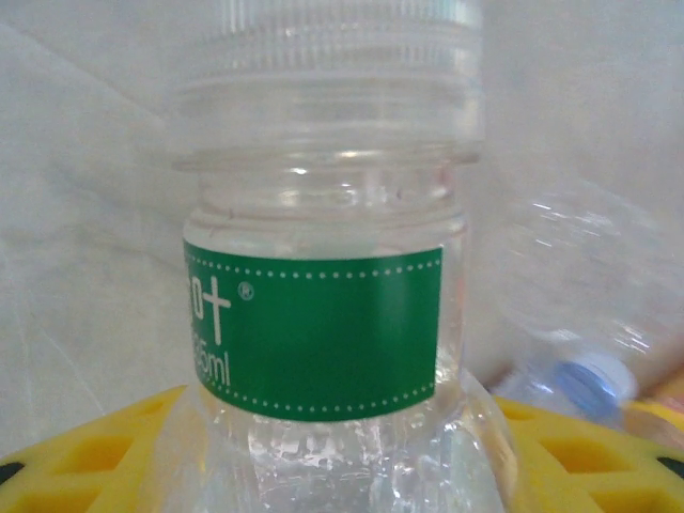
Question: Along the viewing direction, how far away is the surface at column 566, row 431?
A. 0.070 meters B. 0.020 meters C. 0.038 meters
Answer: A.

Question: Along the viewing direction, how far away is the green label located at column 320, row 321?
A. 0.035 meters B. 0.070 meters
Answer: B.

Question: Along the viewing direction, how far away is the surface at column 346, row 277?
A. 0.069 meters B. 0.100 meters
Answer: A.

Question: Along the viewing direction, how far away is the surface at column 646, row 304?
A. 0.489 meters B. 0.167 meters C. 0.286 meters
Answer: C.

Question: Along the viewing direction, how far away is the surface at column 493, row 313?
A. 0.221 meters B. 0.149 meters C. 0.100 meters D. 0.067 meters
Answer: A.

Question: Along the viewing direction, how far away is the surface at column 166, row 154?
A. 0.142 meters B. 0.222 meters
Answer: A.

